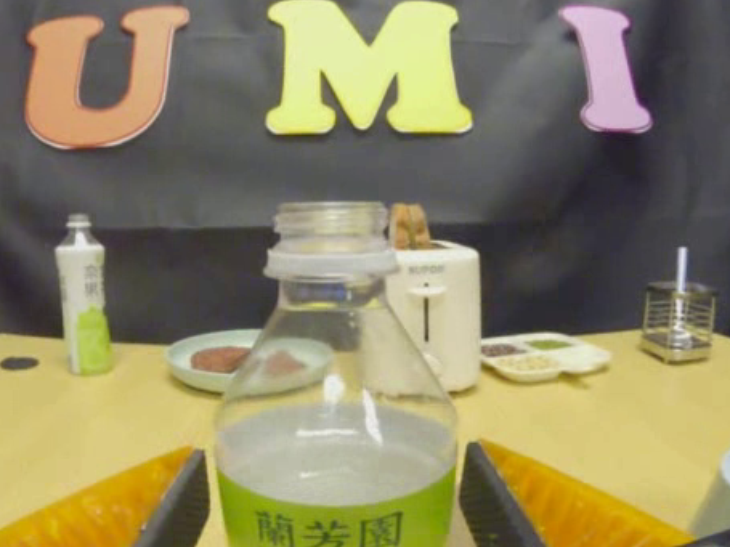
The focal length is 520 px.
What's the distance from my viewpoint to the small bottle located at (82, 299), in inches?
20.7 inches
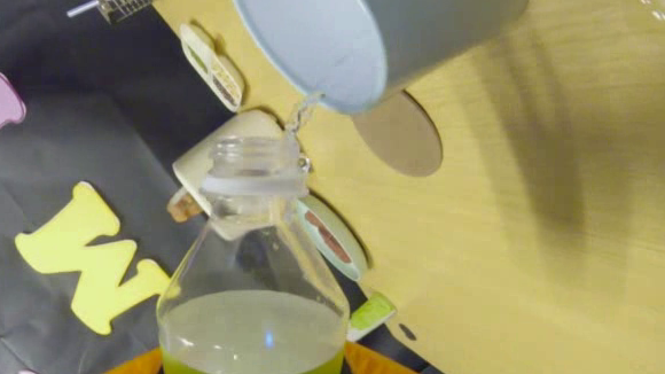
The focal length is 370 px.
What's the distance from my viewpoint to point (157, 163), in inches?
28.1 inches
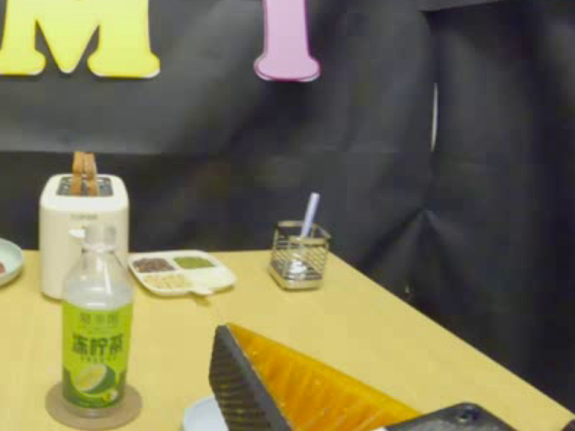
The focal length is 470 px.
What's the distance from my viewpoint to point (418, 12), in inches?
43.5 inches
